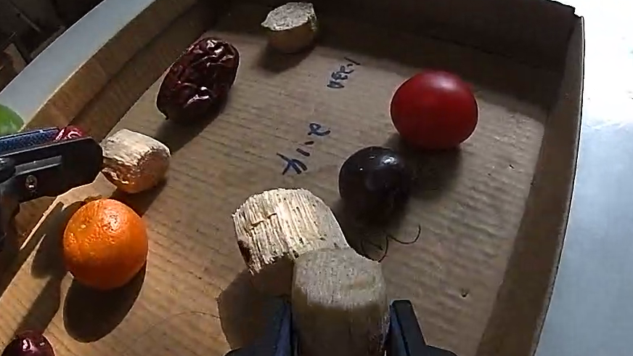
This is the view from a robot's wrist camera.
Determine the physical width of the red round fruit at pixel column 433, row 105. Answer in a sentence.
The estimated width of the red round fruit at pixel column 433, row 105 is 3.2 cm.

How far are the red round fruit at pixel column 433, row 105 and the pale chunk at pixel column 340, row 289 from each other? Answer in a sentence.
The distance of the red round fruit at pixel column 433, row 105 from the pale chunk at pixel column 340, row 289 is about 7.8 cm.

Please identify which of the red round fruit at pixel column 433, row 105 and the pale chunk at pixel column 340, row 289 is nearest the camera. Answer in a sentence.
Looking at the red round fruit at pixel column 433, row 105 and the pale chunk at pixel column 340, row 289, what sits nearer the lens is the pale chunk.

